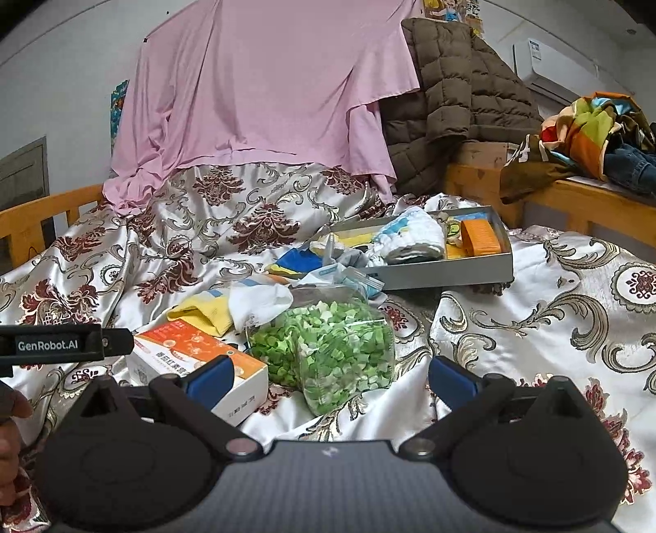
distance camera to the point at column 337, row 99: 41 in.
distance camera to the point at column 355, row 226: 25 in.
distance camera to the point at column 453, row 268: 13 in.
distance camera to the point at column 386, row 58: 30 in.
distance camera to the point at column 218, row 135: 41 in.
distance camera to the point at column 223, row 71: 37 in.
